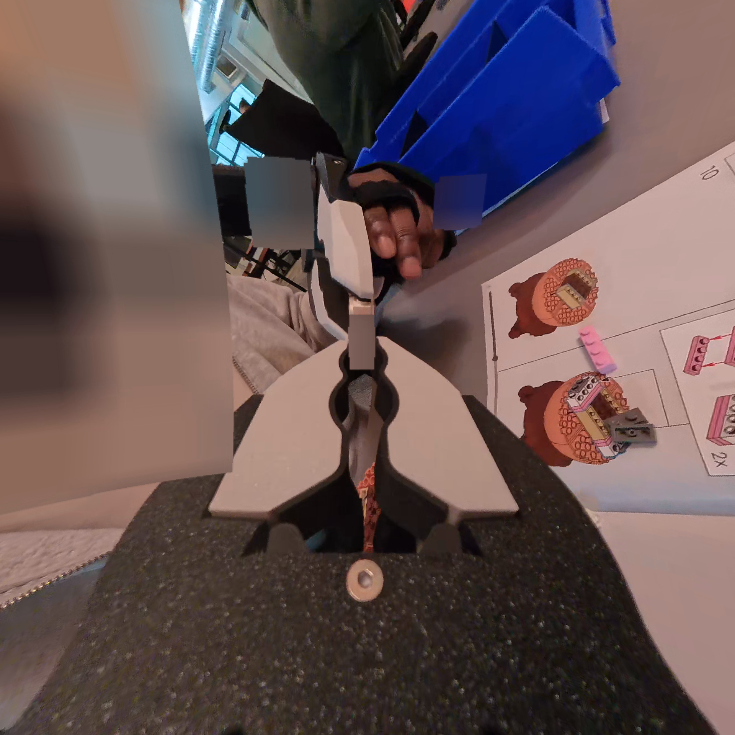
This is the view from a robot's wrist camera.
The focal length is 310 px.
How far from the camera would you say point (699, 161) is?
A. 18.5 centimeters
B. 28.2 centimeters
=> A
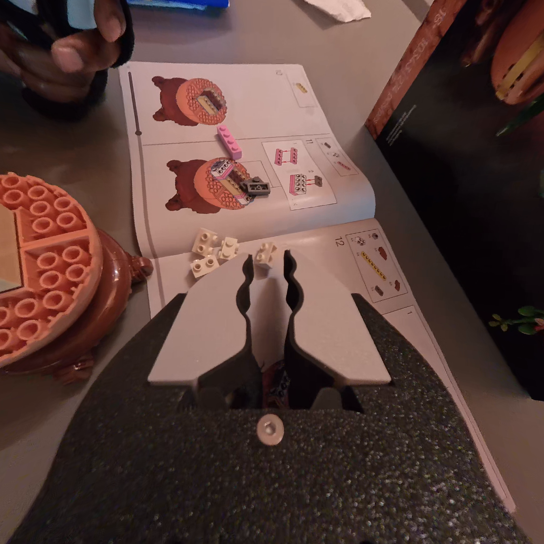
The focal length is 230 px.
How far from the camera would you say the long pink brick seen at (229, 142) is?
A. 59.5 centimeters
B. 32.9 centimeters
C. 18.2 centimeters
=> C
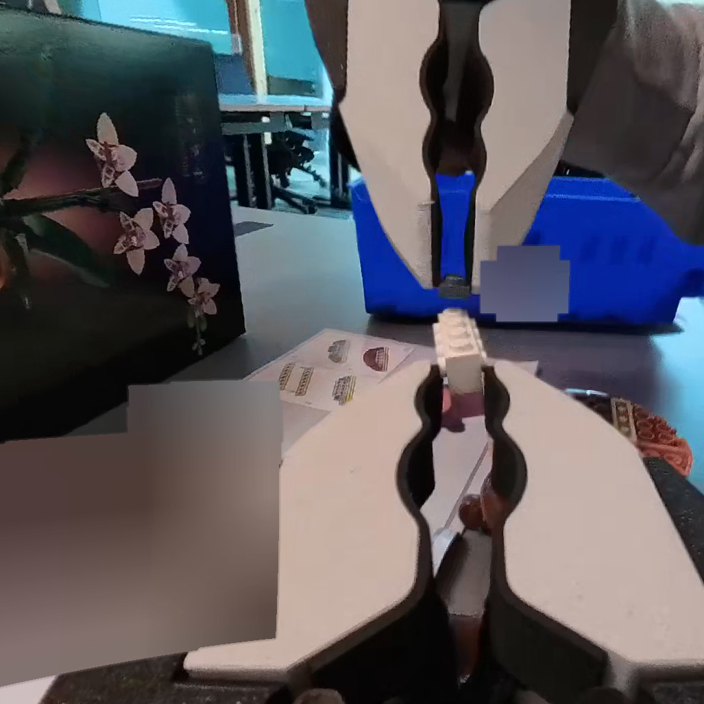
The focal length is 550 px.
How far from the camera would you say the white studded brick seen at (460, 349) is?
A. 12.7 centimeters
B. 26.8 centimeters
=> A
